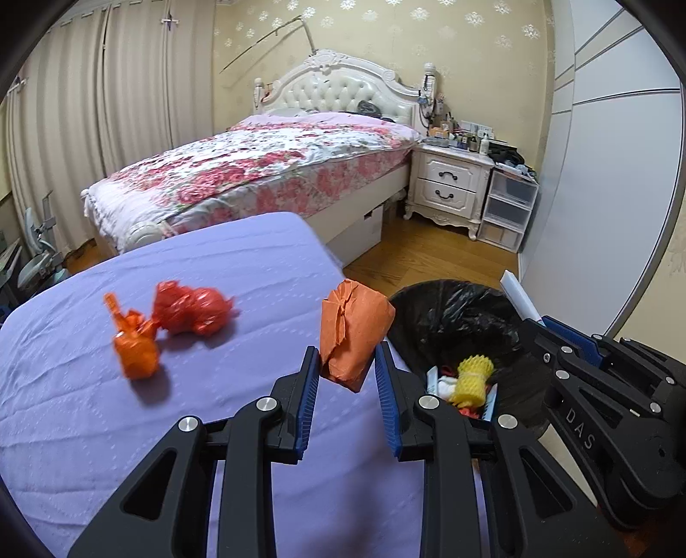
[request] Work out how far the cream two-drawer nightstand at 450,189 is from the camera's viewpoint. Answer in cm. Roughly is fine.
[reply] The camera is 152 cm from the cream two-drawer nightstand at 450,189.
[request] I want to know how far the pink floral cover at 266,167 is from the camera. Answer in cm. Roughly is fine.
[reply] I'd estimate 70 cm.
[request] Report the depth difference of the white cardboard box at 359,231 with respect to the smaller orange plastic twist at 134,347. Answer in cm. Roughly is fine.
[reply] The white cardboard box at 359,231 sits 118 cm further back.
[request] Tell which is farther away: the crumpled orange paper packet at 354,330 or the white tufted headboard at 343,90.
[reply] The white tufted headboard is the more distant one.
